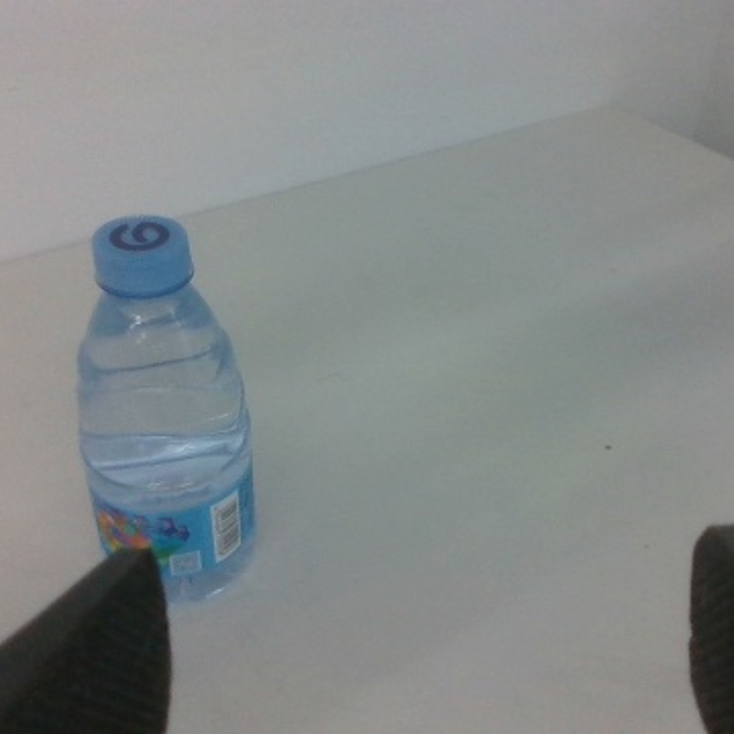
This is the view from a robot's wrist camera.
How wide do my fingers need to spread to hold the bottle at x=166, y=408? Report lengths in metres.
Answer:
0.060 m
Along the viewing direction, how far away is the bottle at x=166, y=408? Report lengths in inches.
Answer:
12.9 in
